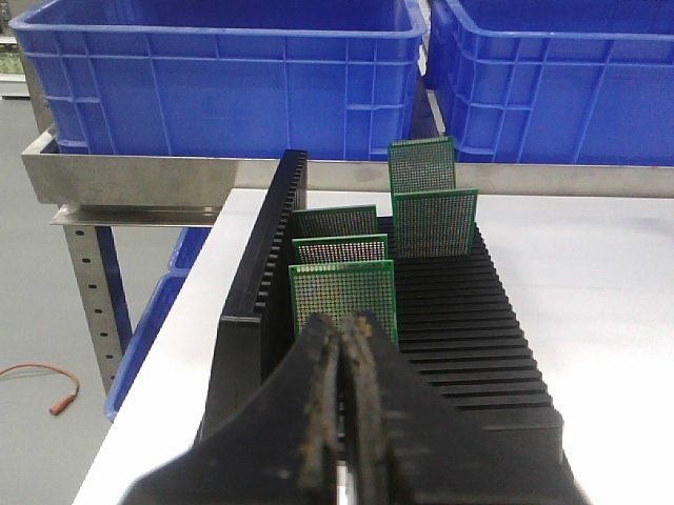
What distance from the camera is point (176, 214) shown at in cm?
64.4

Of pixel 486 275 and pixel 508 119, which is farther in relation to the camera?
pixel 508 119

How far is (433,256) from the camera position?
0.419 meters

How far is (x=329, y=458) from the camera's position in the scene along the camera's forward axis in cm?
7.7

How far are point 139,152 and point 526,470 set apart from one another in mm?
611

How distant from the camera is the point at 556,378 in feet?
1.138

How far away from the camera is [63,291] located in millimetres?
1661

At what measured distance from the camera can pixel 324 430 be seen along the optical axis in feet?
0.250

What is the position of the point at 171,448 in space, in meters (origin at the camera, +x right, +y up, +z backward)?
(-0.095, -0.125, -0.296)

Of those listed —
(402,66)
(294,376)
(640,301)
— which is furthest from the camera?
(402,66)

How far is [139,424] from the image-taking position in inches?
12.22

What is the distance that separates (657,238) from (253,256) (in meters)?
0.430

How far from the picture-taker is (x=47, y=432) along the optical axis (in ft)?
3.886

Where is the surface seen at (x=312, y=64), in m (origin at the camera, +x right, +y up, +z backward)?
(-0.027, 0.171, -0.537)

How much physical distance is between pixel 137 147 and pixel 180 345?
1.033 ft

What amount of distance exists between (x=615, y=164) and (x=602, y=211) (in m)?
0.073

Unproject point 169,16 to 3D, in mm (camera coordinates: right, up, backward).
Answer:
(-265, 335, -818)

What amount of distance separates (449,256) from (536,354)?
3.85 inches

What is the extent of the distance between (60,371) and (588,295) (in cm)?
134.5

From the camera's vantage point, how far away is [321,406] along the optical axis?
0.265 feet

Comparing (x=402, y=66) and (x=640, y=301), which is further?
(x=402, y=66)

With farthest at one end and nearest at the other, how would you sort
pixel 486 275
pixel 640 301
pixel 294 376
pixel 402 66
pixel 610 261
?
pixel 402 66 > pixel 610 261 > pixel 640 301 > pixel 486 275 > pixel 294 376
